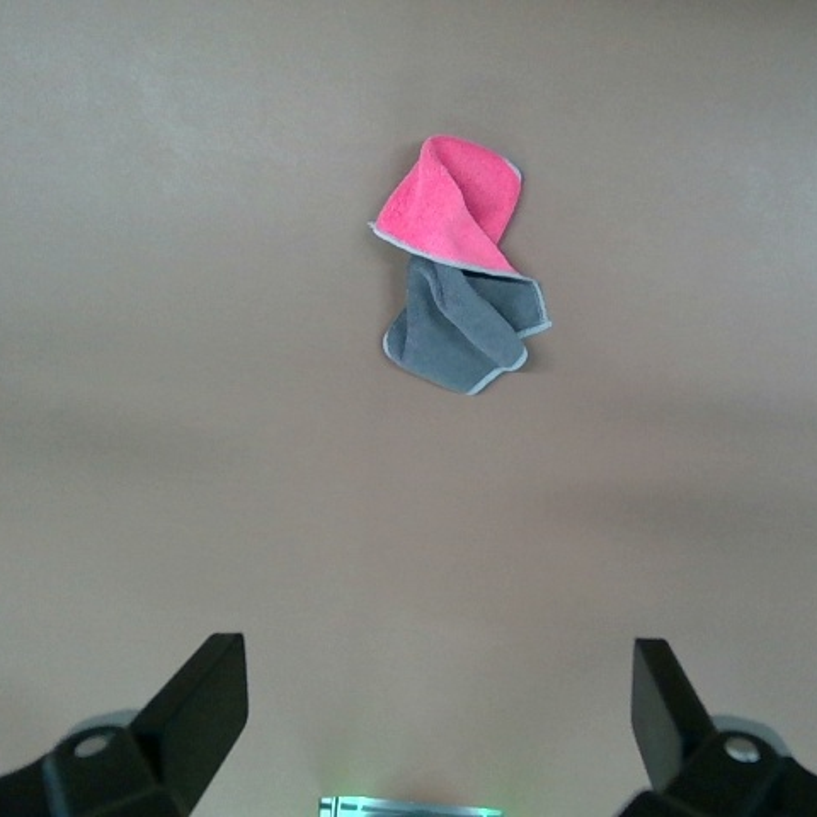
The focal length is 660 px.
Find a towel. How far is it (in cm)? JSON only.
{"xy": [472, 310], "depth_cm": 52.0}
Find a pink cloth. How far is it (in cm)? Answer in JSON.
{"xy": [448, 211], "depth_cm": 49.0}
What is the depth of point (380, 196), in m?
0.542
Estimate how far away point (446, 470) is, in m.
0.600
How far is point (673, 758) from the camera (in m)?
0.116
